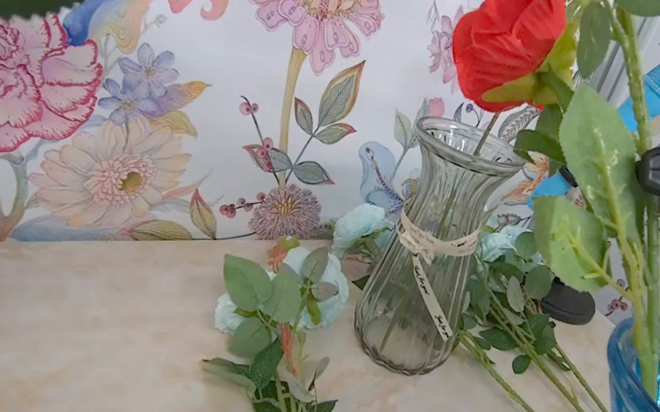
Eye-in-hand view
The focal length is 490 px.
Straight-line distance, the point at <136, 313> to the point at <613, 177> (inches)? 15.8
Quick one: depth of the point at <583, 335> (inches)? 23.3
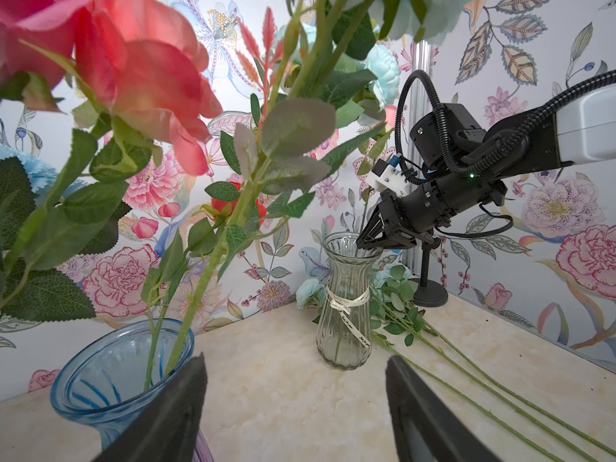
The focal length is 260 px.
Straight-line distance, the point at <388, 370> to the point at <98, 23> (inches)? 6.3
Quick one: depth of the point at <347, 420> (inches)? 15.2
